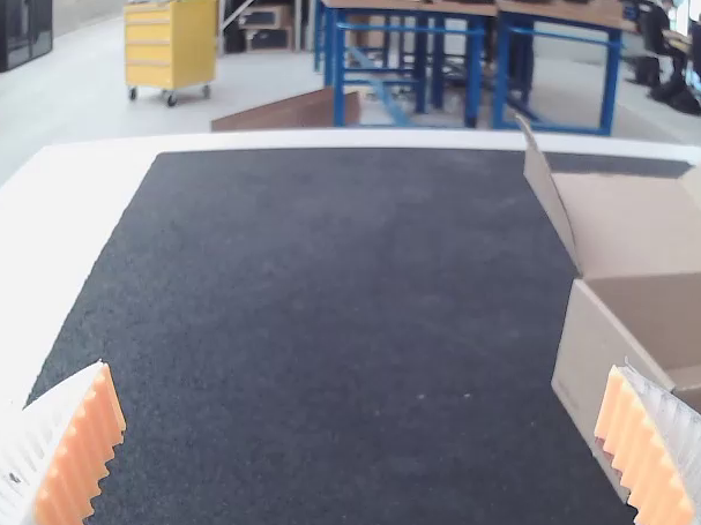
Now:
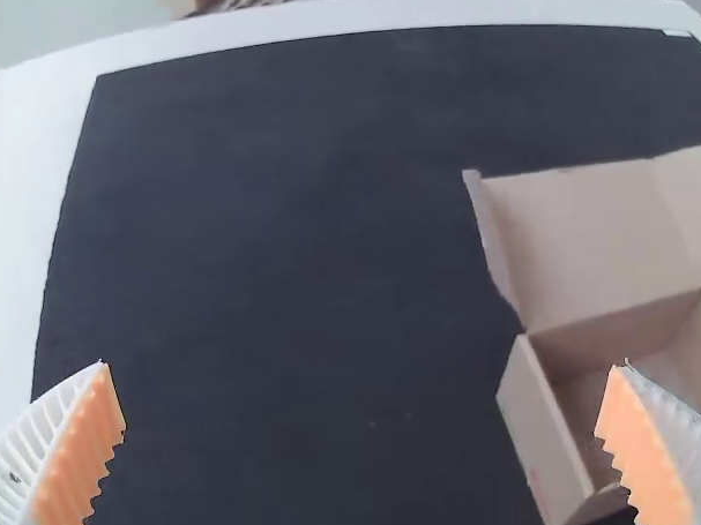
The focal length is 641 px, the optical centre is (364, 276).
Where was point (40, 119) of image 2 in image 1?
[99, 175]
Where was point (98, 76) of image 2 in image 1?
[159, 153]
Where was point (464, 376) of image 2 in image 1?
[517, 368]
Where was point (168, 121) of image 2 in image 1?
[225, 186]
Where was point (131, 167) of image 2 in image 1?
[186, 211]
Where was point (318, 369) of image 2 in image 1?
[364, 354]
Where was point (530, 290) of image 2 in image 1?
[583, 248]
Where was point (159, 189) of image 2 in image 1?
[213, 226]
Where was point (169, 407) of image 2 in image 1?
[198, 371]
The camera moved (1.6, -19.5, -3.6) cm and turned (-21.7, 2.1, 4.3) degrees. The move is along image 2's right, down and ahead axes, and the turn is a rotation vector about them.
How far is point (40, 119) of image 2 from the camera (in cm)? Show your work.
Match in image 1: (99, 175)
Lens distortion: too large to triangulate
Depth: about 75.5 cm
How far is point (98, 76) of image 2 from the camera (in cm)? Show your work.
Match in image 1: (159, 153)
Lens distortion: too large to triangulate
Depth: about 81.8 cm
